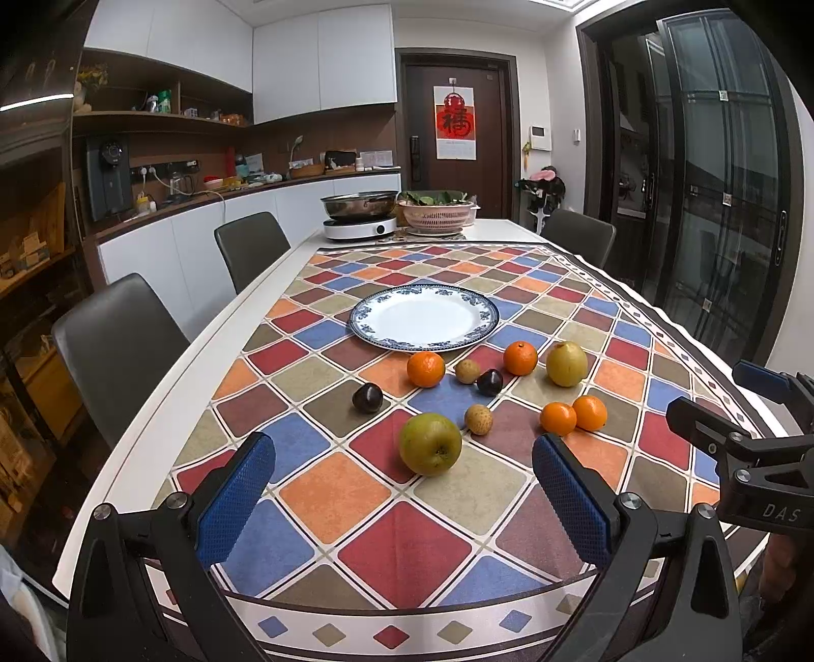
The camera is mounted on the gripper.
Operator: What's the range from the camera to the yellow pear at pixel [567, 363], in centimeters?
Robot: 29.5
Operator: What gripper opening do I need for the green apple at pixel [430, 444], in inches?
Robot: 1.9
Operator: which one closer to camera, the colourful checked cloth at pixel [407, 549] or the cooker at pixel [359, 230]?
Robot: colourful checked cloth
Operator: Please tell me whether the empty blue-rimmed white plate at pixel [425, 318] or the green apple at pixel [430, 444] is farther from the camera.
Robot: empty blue-rimmed white plate
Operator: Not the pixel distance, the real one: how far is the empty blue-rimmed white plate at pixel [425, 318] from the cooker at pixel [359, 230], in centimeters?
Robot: 57.9
